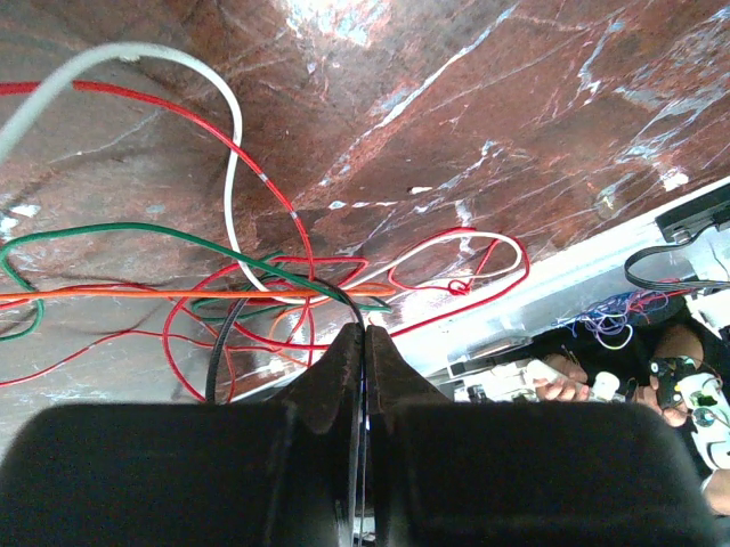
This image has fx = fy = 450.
**How far into the scene is point 168,96, counting from the camera, in cm? Answer in JSON.**
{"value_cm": 9.2}

**Say whether point 616,146 sits closer to the lens than point 591,217 does. Answer in JSON.**
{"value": true}

**Do you think point 66,148 or point 267,164 is closer to the camera? Answer in JSON.**
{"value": "point 66,148"}

